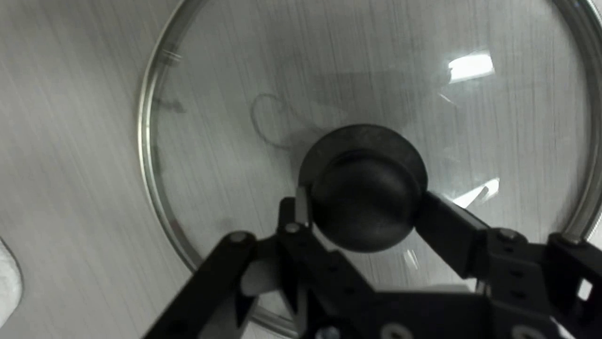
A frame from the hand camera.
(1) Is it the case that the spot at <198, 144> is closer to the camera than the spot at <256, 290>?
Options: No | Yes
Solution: No
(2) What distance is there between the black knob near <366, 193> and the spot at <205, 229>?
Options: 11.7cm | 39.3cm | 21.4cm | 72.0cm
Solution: 11.7cm
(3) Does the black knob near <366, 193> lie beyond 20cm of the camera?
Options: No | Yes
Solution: No
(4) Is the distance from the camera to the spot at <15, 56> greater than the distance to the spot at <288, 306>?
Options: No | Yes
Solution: Yes
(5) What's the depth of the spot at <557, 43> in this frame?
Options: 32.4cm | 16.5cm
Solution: 16.5cm
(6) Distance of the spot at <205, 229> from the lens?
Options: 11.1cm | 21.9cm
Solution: 21.9cm
